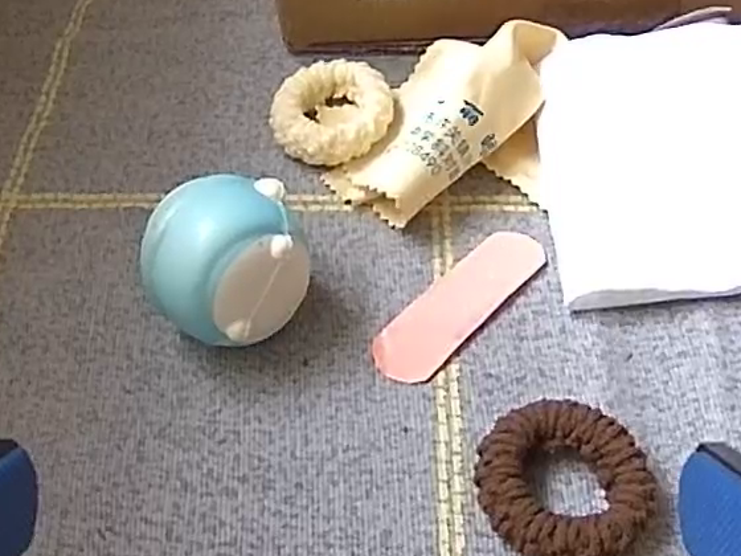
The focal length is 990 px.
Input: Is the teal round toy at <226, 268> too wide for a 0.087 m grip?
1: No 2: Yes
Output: 1
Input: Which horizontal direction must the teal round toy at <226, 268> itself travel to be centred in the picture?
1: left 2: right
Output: 2
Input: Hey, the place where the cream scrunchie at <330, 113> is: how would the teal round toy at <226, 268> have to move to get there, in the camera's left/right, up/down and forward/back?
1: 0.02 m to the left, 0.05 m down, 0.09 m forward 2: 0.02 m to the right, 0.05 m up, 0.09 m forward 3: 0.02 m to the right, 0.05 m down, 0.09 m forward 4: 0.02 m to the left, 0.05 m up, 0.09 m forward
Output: 2
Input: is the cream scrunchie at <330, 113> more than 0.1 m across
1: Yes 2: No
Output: 2
